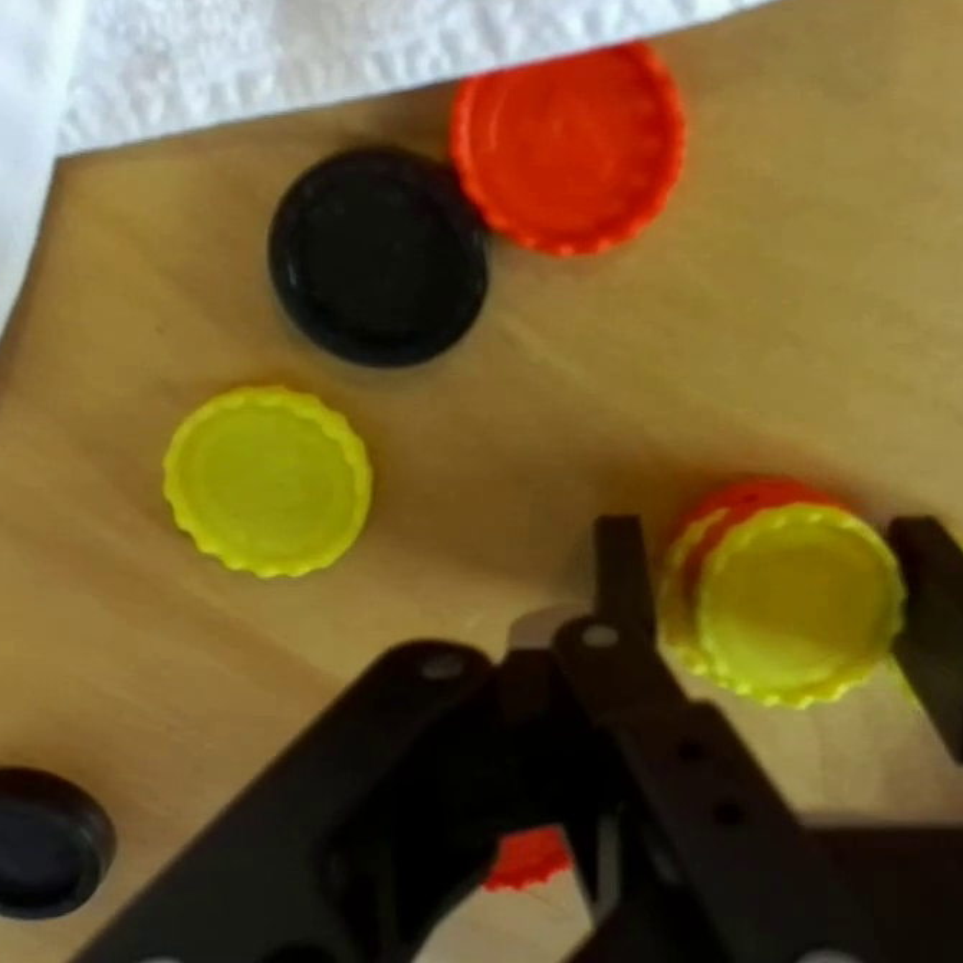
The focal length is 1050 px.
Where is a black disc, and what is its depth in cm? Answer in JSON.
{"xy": [380, 255], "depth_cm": 15.0}
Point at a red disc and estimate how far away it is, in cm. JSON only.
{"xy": [567, 147], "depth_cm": 14.4}
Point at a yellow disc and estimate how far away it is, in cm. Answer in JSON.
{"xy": [802, 605], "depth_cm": 15.6}
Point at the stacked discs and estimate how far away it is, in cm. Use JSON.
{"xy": [758, 493], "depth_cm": 16.3}
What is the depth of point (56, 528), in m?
0.17
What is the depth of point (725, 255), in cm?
15.5
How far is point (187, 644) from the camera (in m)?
0.18
